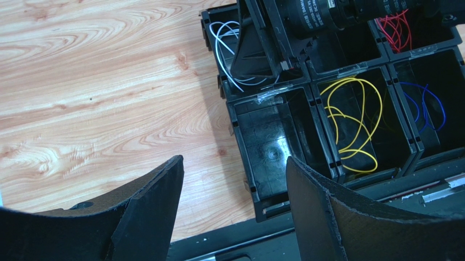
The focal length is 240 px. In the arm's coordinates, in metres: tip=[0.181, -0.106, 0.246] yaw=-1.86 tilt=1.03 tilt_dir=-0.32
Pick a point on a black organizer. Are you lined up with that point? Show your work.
Black organizer: pixel (281, 124)
Going straight down, the gripper lands at: (228, 166)
Error right in the picture: about 0.089 m
Error up in the picture: about 0.070 m
Picture right, in the arm's axes = (cos(yaw), sin(yaw)) = (cos(-1.86), sin(-1.86)) = (-0.285, -0.958)
Picture up, in the arm's axes = (-sin(yaw), cos(yaw)) = (0.958, -0.285)
Move = error right * picture right + error up * picture up = 0.089 * (-0.285, -0.958) + 0.070 * (0.958, -0.285) = (0.042, -0.105) m
Target = tip + move = (0.181, -0.106) + (0.042, -0.105) = (0.223, -0.211) m
Distance to move = sqrt(0.042^2 + (-0.105)^2) = 0.113 m
Lined up (within 0.02 m)? 0.113 >= 0.02, so no
